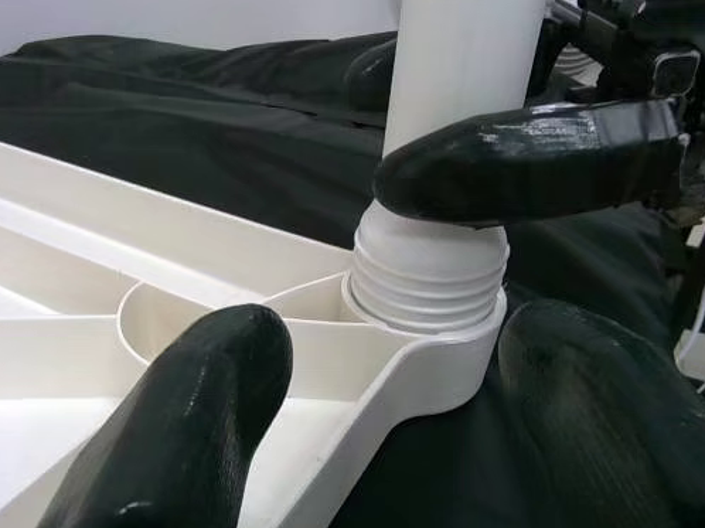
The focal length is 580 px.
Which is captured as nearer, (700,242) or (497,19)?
(497,19)

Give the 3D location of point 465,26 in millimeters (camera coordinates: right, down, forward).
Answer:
(27, -56, 139)

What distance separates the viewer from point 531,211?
144mm

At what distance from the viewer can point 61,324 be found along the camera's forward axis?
0.568 ft

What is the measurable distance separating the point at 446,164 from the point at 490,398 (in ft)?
0.298

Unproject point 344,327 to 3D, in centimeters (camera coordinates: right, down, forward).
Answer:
(-0.2, 1.9, 17.1)

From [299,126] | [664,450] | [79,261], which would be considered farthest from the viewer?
[299,126]

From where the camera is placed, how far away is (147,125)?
38.1 cm

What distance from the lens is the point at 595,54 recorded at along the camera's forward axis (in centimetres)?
17.0

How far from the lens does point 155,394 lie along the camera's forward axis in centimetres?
6.7

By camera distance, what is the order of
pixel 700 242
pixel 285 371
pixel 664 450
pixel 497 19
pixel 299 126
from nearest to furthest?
pixel 664 450, pixel 285 371, pixel 497 19, pixel 299 126, pixel 700 242

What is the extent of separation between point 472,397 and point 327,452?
70 mm

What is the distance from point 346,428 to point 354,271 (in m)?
0.058

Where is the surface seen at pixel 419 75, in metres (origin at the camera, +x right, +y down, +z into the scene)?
(0.017, -0.048, 0.148)

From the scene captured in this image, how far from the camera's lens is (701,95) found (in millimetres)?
145

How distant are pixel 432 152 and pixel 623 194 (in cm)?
4.9

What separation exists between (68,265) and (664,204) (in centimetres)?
20.4

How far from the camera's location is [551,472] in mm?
80

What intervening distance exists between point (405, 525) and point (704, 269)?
2.538 ft

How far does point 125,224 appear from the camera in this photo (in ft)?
0.760

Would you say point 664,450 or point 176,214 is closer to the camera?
point 664,450

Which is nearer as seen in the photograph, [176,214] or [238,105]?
[176,214]

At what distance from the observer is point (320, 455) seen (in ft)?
0.442
